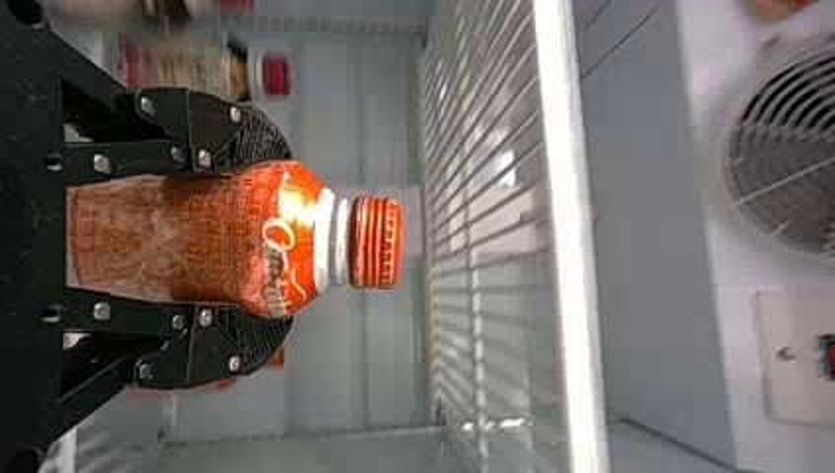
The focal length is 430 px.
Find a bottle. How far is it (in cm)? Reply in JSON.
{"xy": [251, 239], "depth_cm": 14.2}
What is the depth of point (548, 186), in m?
0.179
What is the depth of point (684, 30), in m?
0.370
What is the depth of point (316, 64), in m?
0.530
